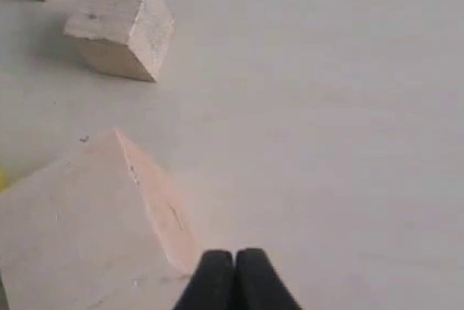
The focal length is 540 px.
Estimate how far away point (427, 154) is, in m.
0.315
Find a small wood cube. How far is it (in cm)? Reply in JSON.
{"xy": [121, 25], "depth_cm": 34.1}
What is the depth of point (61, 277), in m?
0.253
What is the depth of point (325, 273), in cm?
30.5
